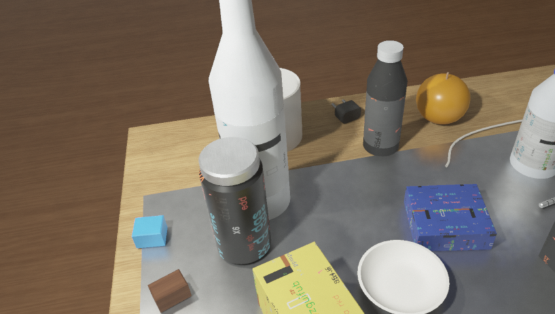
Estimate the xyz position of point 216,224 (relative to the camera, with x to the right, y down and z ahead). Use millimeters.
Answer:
(-65, 72, 521)

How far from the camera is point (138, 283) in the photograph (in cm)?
55.4

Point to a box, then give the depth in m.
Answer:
[449,217], 0.555 m

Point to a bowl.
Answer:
[403,277]

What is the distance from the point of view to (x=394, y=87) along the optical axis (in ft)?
1.99

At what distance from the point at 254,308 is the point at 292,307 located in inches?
3.42

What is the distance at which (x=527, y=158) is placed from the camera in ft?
2.04

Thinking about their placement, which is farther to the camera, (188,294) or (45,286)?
(45,286)

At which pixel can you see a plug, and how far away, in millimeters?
(347, 111), 728 millimeters

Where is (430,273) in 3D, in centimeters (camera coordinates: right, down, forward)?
(16.4, 12.4, 52.6)

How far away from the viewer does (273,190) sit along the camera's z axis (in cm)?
57.9

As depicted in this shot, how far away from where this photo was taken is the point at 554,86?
0.56m

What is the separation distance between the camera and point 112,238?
149.1cm

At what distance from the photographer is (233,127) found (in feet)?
1.68

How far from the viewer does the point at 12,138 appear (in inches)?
74.65

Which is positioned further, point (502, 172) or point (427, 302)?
point (502, 172)

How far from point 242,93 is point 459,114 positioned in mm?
359

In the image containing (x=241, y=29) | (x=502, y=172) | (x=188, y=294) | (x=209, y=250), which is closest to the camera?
(x=241, y=29)

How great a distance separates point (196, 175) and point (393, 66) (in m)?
0.30

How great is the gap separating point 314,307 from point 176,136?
39.4 cm

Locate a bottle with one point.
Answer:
[385, 101]
